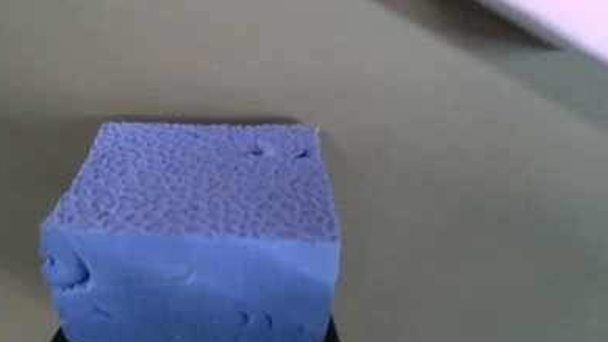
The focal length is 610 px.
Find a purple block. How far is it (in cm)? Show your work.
Pixel: (191, 239)
Edges: (53, 289), (332, 292)
Span in the image = √((332 - 53)² + (292 - 289)²) = 279 px
True span ≈ 5.9 cm
Distance = focal length × true span / span in the image = 610 × 5.9 / 279 = 12.9 cm
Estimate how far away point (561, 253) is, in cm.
19.3
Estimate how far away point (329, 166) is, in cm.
18.2
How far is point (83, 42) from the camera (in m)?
0.168
